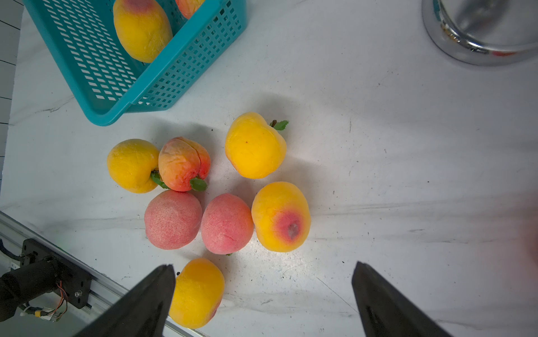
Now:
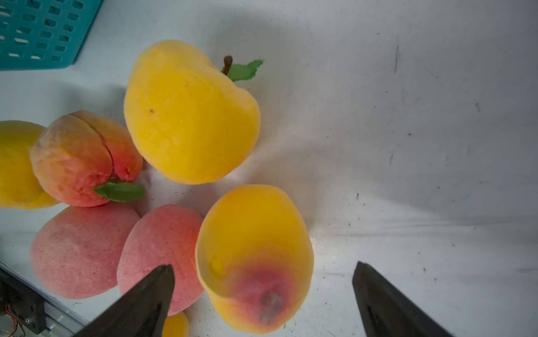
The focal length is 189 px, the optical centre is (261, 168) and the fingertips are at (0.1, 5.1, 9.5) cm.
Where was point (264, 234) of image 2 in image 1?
[290, 199]
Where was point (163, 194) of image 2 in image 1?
[217, 190]
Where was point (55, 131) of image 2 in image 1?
[175, 147]
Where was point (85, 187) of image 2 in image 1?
[187, 178]
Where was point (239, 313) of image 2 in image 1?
[278, 235]
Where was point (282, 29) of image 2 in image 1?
[297, 107]
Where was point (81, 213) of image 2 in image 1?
[175, 194]
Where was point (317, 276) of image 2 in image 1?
[311, 239]
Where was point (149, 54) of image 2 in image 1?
[245, 119]
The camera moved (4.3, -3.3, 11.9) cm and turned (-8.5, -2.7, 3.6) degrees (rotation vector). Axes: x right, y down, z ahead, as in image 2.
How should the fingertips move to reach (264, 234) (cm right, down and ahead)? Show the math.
Match in image 1: (290, 199)
Lens distortion: small
Corrected for the turn = (290, 199) rotated by (8.5, 2.7, -3.6) degrees = (300, 169)
Shift in y = 169 − 234 = -65 px
Pixels from centre = 169 − 168 = 1 px
Depth = (focal length × move down − pixels from centre × move ahead) ÷ shift = (189 × (-3.3) − 1 × 11.9) ÷ (-65) = (-623.7 − 11.9) ÷ (-65) = -635.6 ÷ (-65) = 9.8 cm
Right of the camera ≈ 0.2 cm
Down from the camera ≈ 3.2 cm
Offset = (right, down, depth) − fingertips = (0.2, 3.2, 9.8) − (0.1, 5.1, 9.5) = (0.1, -1.9, 0.3) cm
Between the fingers? maybe
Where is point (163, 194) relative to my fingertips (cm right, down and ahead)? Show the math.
Match in image 1: (217, 190)
Lens distortion: small
Corrected for the turn = (217, 190) rotated by (8.5, 2.7, -3.6) degrees = (227, 164)
Shift in x = 227 − 163 = 64 px
Pixels from centre = 227 − 261 = -34 px
Depth = (focal length × move right − pixels from centre × move ahead) ÷ shift = (189 × 4.3 − (-34) × 11.9) ÷ 64 = (812.7 − (-404.6)) ÷ 64 = 1217.3 ÷ 64 = 19.0 cm
Right of the camera = (x − centre x) × depth ÷ focal length = (163 − 261) × 19.0 ÷ 189 = -9.9 cm
Down from the camera = (y − centre y) × depth ÷ focal length = (194 − 168) × 19.0 ÷ 189 = 2.6 cm
Offset = (right, down, depth) − fingertips = (-9.9, 2.6, 19.0) − (0.1, 5.1, 9.5) = (-10.0, -2.5, 9.5) cm
Between the fingers? no
